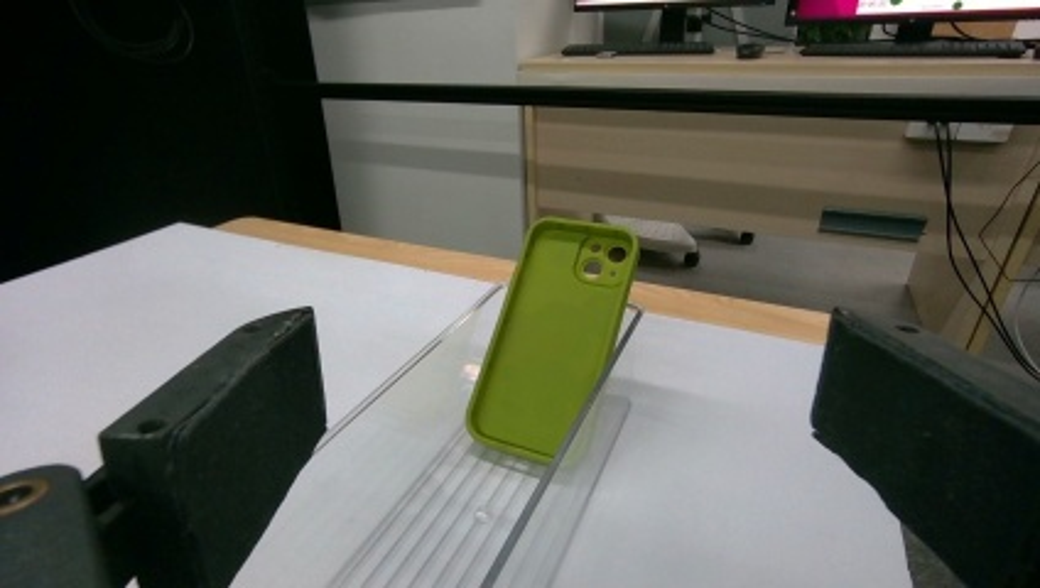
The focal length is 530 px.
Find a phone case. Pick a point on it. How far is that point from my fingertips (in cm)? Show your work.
Where the fingertips would meet: at (561, 324), depth: about 11.2 cm
Phone case: at (558, 324), depth: about 33.4 cm
Ahead = object depth - fingertip depth = 33.4 - 11.2 = 22.2 cm
Right of the fingertips: about 1.6 cm
Down from the fingertips: about 1.3 cm
Straight-line distance = sqrt(ahead^2 + right^2 + down^2) = sqrt(22.2^2 + 1.6^2 + 1.3^2) = 22.3 cm
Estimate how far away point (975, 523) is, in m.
0.066
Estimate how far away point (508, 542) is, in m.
0.182
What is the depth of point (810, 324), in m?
0.471
